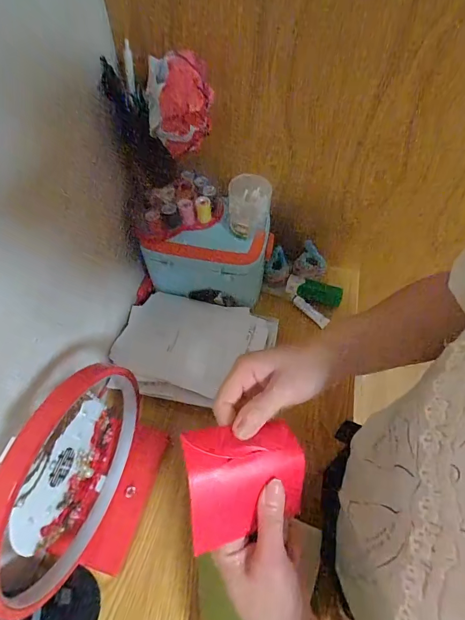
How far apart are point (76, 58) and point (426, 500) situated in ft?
1.944

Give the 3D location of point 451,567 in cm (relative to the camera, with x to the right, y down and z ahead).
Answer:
(13.1, 15.4, 21.4)

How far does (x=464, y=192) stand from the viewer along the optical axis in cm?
55.1

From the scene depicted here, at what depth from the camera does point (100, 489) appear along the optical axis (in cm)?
48.0

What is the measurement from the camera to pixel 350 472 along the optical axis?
0.430 meters

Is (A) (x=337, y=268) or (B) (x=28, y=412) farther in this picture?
(A) (x=337, y=268)

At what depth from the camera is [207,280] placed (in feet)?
2.036

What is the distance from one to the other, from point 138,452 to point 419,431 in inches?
15.14

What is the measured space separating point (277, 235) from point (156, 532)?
0.523 metres

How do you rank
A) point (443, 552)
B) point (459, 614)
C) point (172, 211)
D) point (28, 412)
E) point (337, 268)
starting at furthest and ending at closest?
point (337, 268) > point (172, 211) > point (28, 412) > point (443, 552) > point (459, 614)

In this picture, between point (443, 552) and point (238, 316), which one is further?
point (238, 316)

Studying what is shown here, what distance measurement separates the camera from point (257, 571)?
25.2 centimetres

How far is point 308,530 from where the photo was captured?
0.462 m

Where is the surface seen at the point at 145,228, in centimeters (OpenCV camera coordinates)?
(-14.0, -13.1, 57.8)

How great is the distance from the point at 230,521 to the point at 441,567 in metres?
0.137

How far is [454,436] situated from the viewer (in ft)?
0.806

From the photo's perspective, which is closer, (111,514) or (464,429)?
(464,429)

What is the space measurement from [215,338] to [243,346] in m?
0.052

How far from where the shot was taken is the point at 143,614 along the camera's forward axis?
1.527 feet

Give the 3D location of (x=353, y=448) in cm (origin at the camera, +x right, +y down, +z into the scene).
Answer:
(15.3, 17.6, 45.2)

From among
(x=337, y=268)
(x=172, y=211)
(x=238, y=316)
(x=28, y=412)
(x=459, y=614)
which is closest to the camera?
(x=459, y=614)

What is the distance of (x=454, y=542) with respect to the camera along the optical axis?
0.720 ft

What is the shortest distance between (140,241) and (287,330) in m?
0.310
